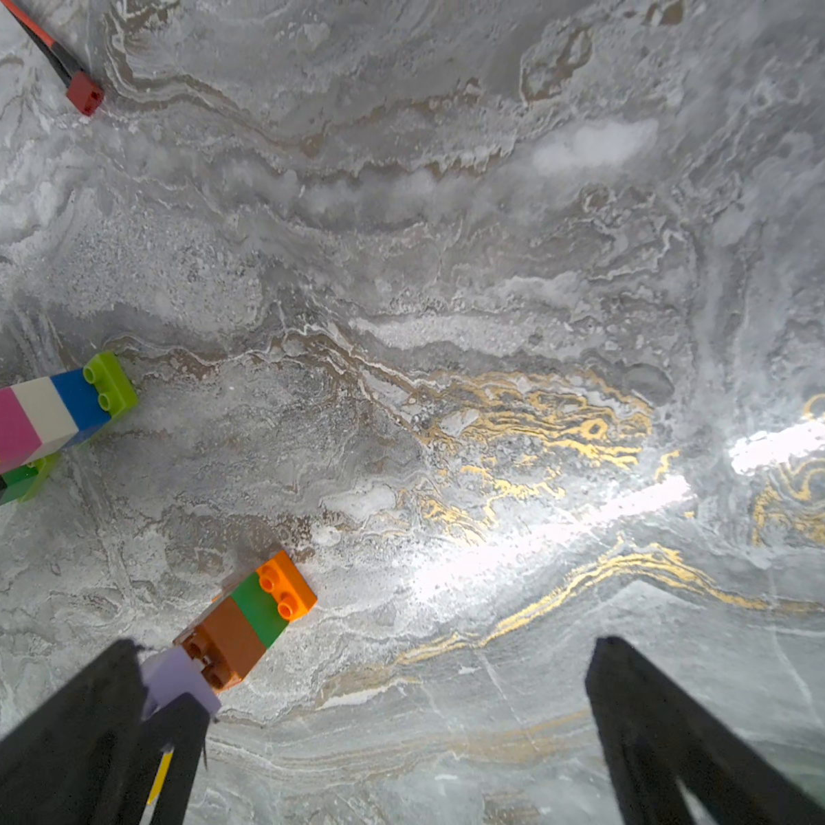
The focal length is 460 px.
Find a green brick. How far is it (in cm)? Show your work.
Location: (253, 599)
Edge pixels: (242, 581), (278, 636)
Span in the image = sqrt((278 - 242)**2 + (636 - 581)**2) = 66 px
Actual span ~ 3.2 cm
Depth = focal length * actual span / span in the image = 460 * 3.2 / 66 = 22.3 cm
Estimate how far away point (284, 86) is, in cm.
17.7
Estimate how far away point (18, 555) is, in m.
0.38
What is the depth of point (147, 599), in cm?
31.7
